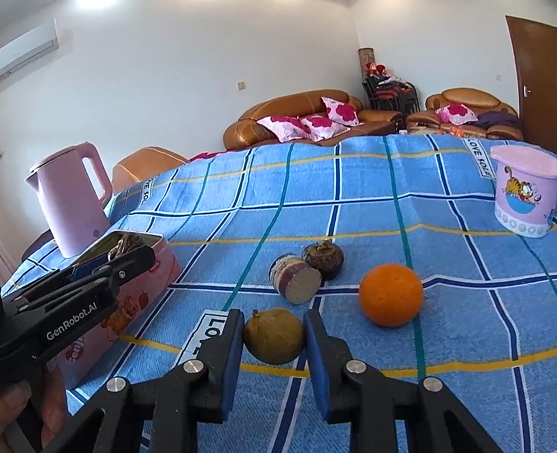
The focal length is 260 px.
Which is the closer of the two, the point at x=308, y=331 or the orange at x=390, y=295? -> The point at x=308, y=331
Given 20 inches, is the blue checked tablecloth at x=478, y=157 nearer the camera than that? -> Yes
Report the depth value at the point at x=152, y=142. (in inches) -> 83.1 inches
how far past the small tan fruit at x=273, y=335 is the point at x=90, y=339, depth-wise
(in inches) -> 2.9 inches
